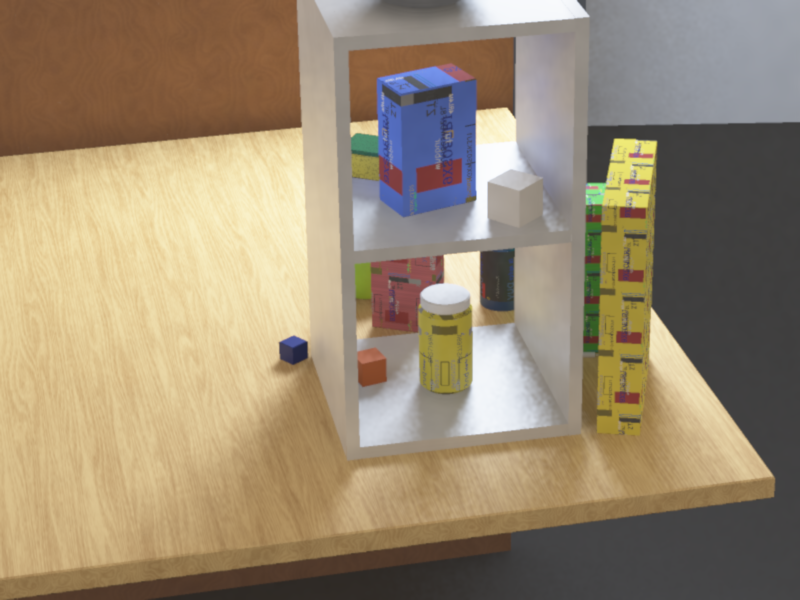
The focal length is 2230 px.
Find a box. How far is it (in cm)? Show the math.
Pixel: (427, 139)
Edge pixels: (426, 68), (429, 210)
Size in the image = sqrt((429 - 426)**2 + (210 - 68)**2) = 142 px
Real size ~ 17.2 cm
Distance from the camera = focal length * real size / size in the image = 2230 * 17.2 / 142 = 270.1 cm
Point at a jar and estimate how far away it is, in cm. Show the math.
Pixel: (445, 339)
Edge pixels: (445, 284), (445, 393)
Size in the image = 393 - 284 = 109 px
Real size ~ 13.9 cm
Distance from the camera = focal length * real size / size in the image = 2230 * 13.9 / 109 = 284.4 cm
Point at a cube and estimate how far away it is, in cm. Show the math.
Pixel: (371, 367)
Edge pixels: (371, 348), (372, 384)
Size in the image = sqrt((372 - 371)**2 + (384 - 348)**2) = 36 px
Real size ~ 4.7 cm
Distance from the camera = focal length * real size / size in the image = 2230 * 4.7 / 36 = 291.1 cm
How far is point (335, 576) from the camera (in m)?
4.129
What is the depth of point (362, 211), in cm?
272.7
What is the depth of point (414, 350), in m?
2.970
